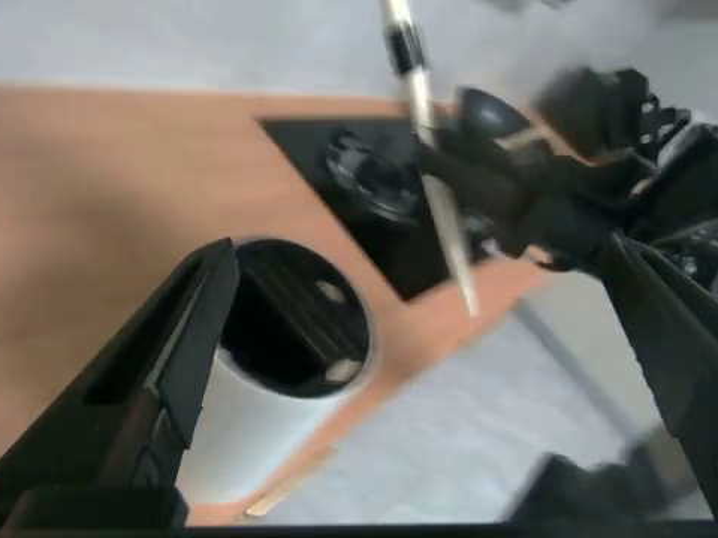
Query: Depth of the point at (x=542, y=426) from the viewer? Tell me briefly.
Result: Estimated at 6.9 feet.
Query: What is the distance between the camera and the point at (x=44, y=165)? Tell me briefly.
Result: Maybe 1.9 feet.
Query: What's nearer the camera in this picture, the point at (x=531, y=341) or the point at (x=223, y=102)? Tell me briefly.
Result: The point at (x=223, y=102) is nearer.
